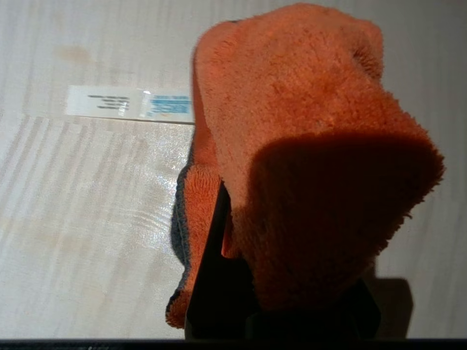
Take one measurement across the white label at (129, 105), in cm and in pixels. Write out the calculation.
Real size ≈ 2.1 cm
Edge pixels: (129, 119), (131, 88)
Size in the image = √((131 − 129)² + (119 − 88)²) = 31 px
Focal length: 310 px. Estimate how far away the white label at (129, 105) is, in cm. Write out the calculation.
Distance from the camera = focal length × real size / size in the image = 310 × 2.1 / 31 = 21.0 cm
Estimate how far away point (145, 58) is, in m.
0.204
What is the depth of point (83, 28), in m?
0.209
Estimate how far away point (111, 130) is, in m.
0.197
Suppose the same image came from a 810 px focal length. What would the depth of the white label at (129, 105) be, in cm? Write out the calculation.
Distance from the camera = focal length × real size / size in the image = 810 × 2.1 / 31 = 54.9 cm
